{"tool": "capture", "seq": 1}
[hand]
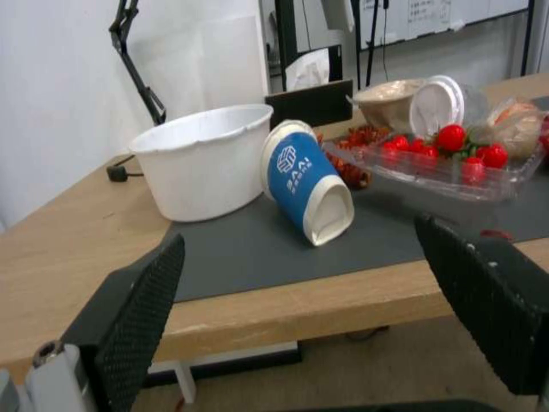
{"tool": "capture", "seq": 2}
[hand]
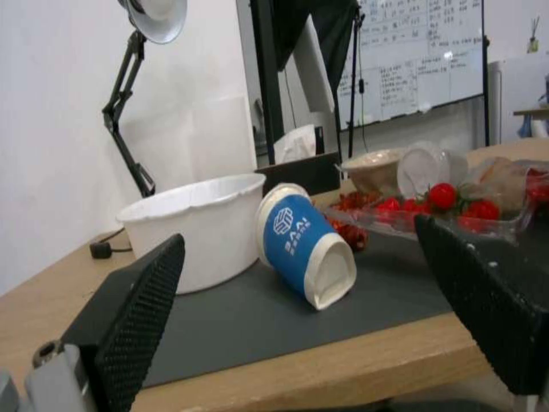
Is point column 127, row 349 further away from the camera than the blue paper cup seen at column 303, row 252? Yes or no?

no

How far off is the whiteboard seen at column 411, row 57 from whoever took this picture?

about 2.546 metres

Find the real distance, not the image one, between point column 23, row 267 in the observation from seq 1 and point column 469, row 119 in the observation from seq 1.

about 0.686 metres

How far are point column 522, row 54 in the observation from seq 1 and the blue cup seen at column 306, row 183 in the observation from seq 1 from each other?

about 3.480 metres

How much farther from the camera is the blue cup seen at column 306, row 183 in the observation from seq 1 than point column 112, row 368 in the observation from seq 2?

0.227 metres

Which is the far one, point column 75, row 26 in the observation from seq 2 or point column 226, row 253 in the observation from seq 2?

point column 75, row 26 in the observation from seq 2

